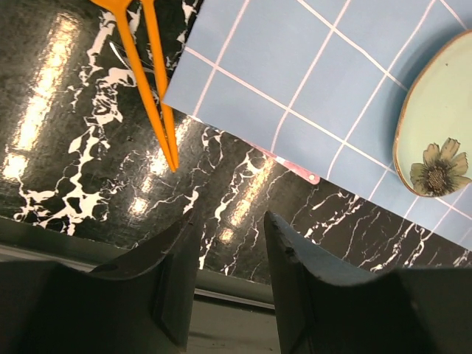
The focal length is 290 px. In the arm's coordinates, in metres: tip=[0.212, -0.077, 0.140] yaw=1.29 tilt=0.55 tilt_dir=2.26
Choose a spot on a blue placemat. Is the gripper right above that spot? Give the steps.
Blue placemat: at (307, 79)
Where the gripper would land: (187, 145)
Gap right in the picture ≈ 0.117 m
Gap up in the picture ≈ 0.056 m
Picture right, in the arm's axes = (cos(yaw), sin(yaw)) = (cos(1.29), sin(1.29)) = (0.277, 0.961)
Picture up, in the arm's axes = (-sin(yaw), cos(yaw)) = (-0.961, 0.277)
Move = gap right × picture right + gap up × picture up = 0.117 × (0.277, 0.961) + 0.056 × (-0.961, 0.277) = (-0.021, 0.128) m
Goal = tip + move = (0.212, -0.077) + (-0.021, 0.128) = (0.191, 0.051) m
Length of the move = √((-0.021)² + 0.128²) = 0.130 m
Lined up (within 0.02 m)? 0.130 ≥ 0.02, so no
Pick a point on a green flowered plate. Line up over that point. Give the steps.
Green flowered plate: at (433, 136)
Where the gripper would land: (187, 145)
Gap right in the picture ≈ 0.297 m
Gap up in the picture ≈ -0.011 m (measured parallel to the ground, though from here the point appears above the landing spot)
Picture right, in the arm's axes = (cos(yaw), sin(yaw)) = (cos(1.29), sin(1.29)) = (0.277, 0.961)
Picture up, in the arm's axes = (-sin(yaw), cos(yaw)) = (-0.961, 0.277)
Move = gap right × picture right + gap up × picture up = 0.297 × (0.277, 0.961) + (-0.011) × (-0.961, 0.277) = (0.093, 0.282) m
Goal = tip + move = (0.212, -0.077) + (0.093, 0.282) = (0.305, 0.205) m
Length of the move = √(0.093² + 0.282²) = 0.297 m
Lined up before moving (within 0.02 m)? 0.297 ≥ 0.02, so no
